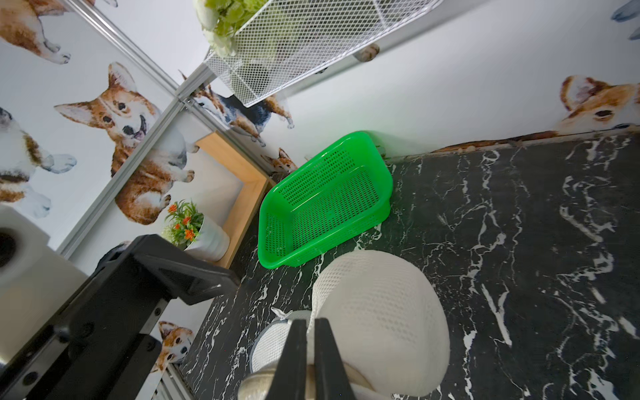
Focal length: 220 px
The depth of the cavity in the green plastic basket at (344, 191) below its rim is 0.093 m.
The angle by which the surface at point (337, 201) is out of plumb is 88 deg.
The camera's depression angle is 40 deg.
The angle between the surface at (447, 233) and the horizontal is 0 deg.
